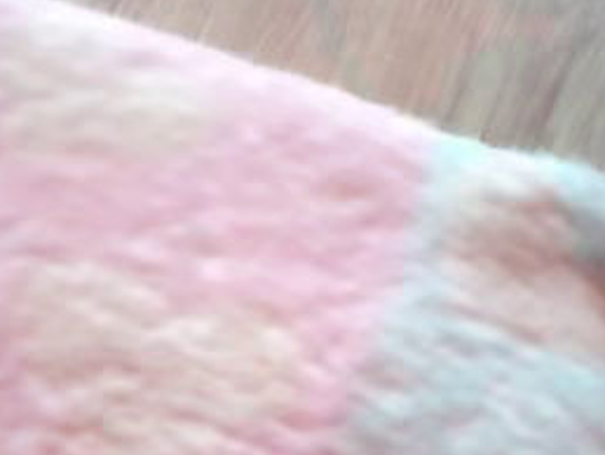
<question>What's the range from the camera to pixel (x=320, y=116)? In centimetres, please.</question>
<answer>18</answer>
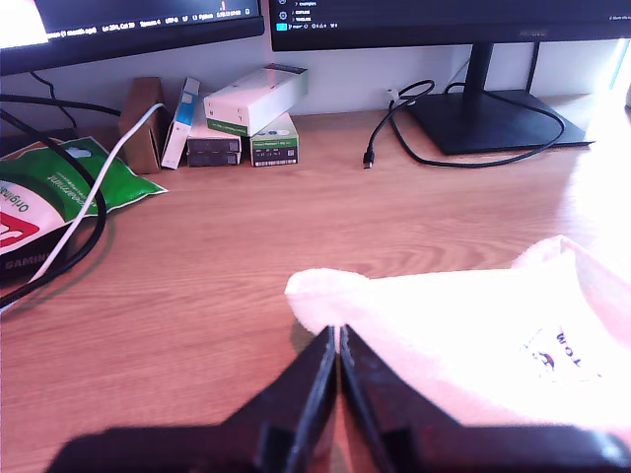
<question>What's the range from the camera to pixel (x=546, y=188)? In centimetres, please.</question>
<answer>44</answer>
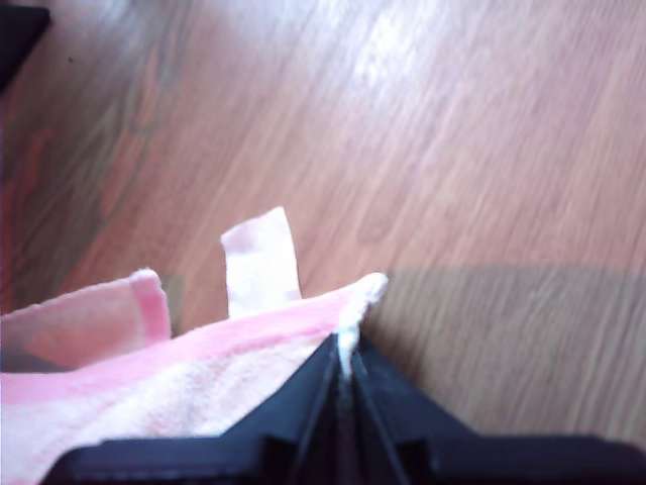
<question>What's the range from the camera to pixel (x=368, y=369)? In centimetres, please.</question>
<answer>11</answer>
